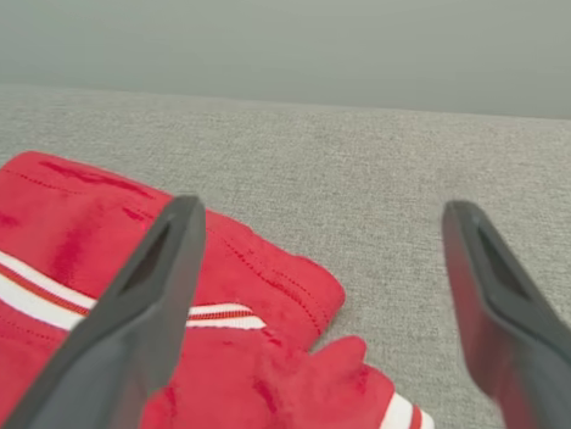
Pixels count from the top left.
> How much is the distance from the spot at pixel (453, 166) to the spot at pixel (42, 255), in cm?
Around 21.2 cm.
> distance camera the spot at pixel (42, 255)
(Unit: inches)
Around 9.1 in.
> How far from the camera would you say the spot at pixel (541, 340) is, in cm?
Around 7.7 cm.
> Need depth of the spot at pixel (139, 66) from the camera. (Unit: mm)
Around 662 mm.
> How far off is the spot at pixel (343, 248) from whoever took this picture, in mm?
Around 269 mm.
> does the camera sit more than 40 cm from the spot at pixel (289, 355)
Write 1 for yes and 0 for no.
0
